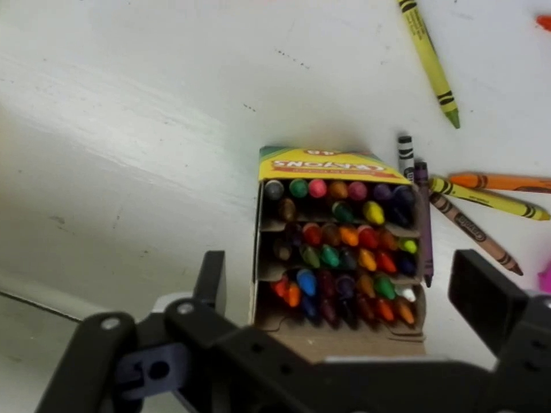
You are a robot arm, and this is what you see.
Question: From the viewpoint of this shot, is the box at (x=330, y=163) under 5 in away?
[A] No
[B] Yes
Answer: A

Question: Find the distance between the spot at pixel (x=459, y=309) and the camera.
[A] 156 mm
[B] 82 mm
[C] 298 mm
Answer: A

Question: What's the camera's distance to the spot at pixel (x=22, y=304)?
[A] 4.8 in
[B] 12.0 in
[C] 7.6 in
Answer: B

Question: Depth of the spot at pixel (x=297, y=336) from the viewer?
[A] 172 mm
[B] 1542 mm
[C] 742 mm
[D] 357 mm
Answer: A

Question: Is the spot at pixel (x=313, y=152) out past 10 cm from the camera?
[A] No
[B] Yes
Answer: B

